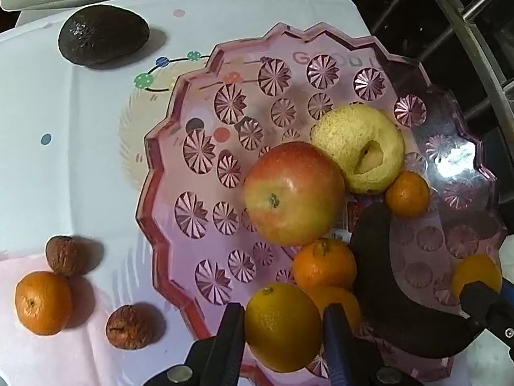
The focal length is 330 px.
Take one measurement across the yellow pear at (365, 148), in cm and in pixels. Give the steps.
Actual size ≈ 6.8 cm
Endpoints: (334, 108), (392, 182)
Size in the image = √((392 − 334)² + (182 − 108)²) = 94 px
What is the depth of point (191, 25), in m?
0.269
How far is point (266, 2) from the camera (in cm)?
29.7
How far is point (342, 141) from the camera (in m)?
0.213
